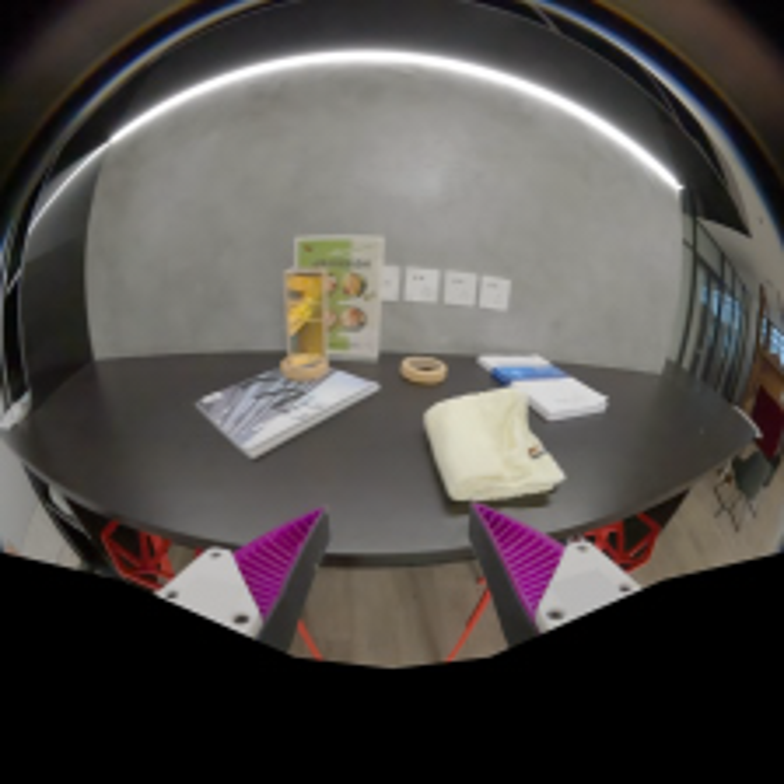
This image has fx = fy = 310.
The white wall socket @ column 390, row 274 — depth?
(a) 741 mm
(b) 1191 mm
a
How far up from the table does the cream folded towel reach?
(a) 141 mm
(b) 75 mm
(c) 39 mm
b
